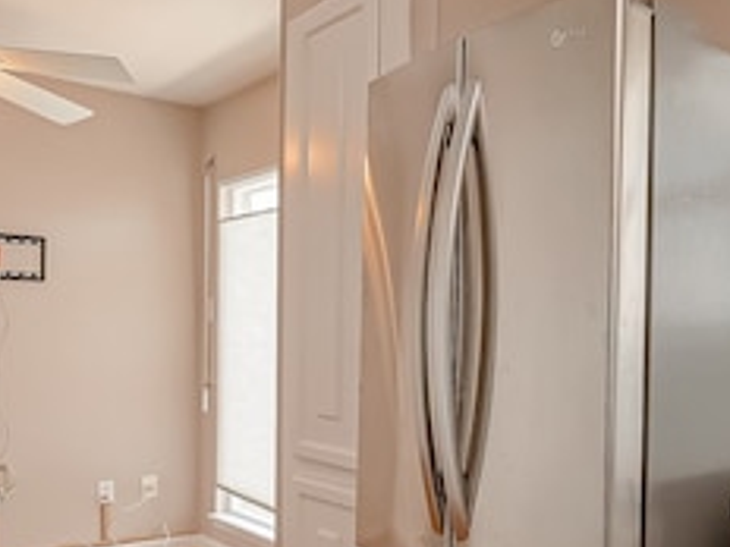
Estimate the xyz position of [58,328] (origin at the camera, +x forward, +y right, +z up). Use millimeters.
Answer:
(4941, -1510, -323)

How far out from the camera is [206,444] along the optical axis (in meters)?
5.21

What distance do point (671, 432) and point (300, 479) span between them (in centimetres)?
153

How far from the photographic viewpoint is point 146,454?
5130 mm

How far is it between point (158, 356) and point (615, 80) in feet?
14.1

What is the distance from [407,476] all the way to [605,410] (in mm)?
554

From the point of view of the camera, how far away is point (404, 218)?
5.64 feet

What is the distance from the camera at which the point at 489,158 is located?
58.7 inches

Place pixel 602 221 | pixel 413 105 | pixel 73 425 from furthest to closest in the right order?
1. pixel 73 425
2. pixel 413 105
3. pixel 602 221

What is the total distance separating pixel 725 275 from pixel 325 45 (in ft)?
5.23

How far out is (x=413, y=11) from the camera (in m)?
2.22

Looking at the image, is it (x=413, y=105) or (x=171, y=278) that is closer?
(x=413, y=105)

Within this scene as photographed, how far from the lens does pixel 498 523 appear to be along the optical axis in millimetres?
1400

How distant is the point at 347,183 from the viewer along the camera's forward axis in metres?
2.46

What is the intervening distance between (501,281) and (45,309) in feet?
12.9

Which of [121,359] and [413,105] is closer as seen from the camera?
[413,105]

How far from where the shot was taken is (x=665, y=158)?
1297 mm

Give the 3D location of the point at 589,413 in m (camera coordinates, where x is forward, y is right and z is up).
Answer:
(1.24, 0.36, -0.22)

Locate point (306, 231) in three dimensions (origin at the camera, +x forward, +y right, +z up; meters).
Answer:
(2.67, -0.14, 0.12)

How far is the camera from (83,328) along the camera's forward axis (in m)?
5.01

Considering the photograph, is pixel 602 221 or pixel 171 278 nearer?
pixel 602 221

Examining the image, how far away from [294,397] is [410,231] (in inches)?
44.8

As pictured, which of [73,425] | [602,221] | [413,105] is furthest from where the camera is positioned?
[73,425]
